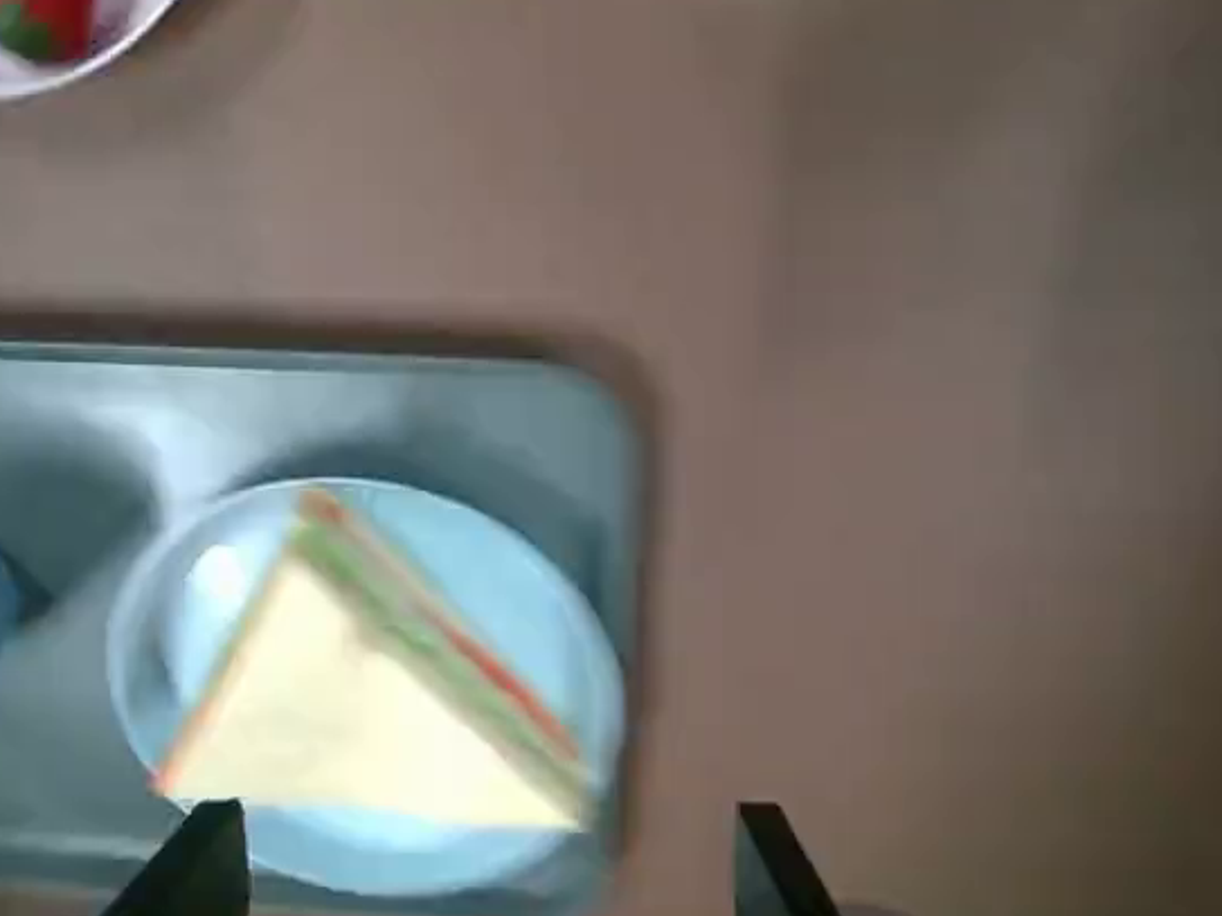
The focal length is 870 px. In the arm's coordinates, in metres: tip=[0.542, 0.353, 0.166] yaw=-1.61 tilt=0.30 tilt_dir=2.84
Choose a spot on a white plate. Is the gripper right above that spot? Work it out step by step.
White plate: at (185, 597)
Going straight down, the gripper lands at: (559, 487)
Error right in the image: about -0.137 m
Error up in the image: about -0.042 m
Image right, in the arm's axes = (cos(yaw), sin(yaw)) = (cos(-1.61), sin(-1.61)) = (-0.039, -0.999)
Image up, in the arm's axes = (-sin(yaw), cos(yaw)) = (0.999, -0.039)
Move = error right * image right + error up * image up = -0.137 * (-0.039, -0.999) + (-0.042) * (0.999, -0.039) = (-0.037, 0.139) m
Target = tip + move = (0.542, 0.353) + (-0.037, 0.139) = (0.505, 0.492) m
Distance to move = sqrt((-0.037)^2 + 0.139^2) = 0.144 m
Lined up (within 0.02 m)? 0.144 >= 0.02, so no
